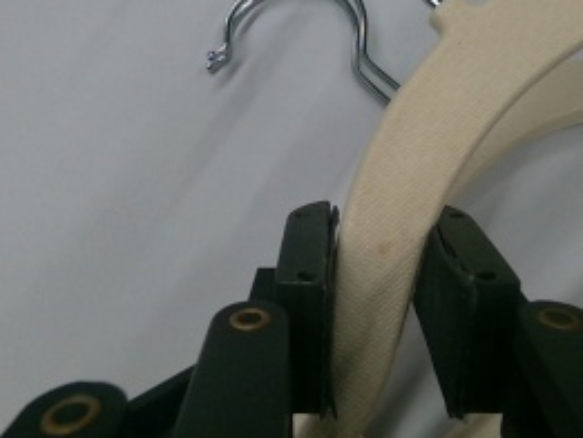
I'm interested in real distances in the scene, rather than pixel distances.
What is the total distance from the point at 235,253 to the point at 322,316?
7.2 cm

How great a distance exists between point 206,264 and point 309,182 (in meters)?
0.040

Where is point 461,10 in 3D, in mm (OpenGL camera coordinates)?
(30, 37, -84)

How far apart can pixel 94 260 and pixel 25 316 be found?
2.6cm

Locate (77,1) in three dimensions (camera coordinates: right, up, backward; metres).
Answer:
(-0.081, 0.083, -0.189)

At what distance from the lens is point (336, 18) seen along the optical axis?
0.165m

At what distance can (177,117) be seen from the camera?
16.5cm

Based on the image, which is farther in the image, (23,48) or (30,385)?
(23,48)

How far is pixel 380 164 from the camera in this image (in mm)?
87

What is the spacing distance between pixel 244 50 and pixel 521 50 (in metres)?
0.108

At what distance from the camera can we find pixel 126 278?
0.493 feet

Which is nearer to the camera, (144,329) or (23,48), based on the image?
(144,329)

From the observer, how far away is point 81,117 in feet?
0.563

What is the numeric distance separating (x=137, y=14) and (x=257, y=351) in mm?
158

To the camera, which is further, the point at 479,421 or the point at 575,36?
the point at 479,421

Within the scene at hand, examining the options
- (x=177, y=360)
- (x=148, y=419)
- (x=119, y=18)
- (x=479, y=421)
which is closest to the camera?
(x=148, y=419)

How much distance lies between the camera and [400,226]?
8.7 cm

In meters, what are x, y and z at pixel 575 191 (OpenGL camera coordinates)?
(0.081, 0.008, -0.133)

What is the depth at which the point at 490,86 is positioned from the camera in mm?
82

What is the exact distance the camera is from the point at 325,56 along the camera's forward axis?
16.1 centimetres

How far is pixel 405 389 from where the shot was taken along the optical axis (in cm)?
12.6

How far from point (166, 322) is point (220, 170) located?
49 mm

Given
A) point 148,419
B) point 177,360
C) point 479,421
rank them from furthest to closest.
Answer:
1. point 177,360
2. point 479,421
3. point 148,419
